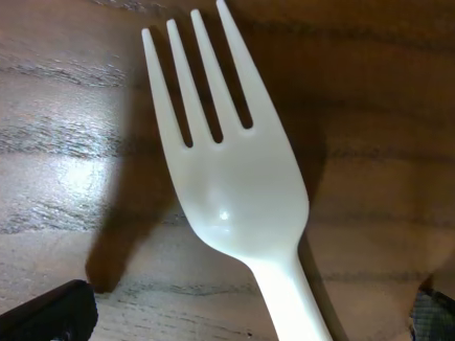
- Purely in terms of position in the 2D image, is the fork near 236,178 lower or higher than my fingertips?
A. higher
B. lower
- A
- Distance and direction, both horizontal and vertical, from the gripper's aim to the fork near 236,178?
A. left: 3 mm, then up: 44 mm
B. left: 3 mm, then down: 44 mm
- A
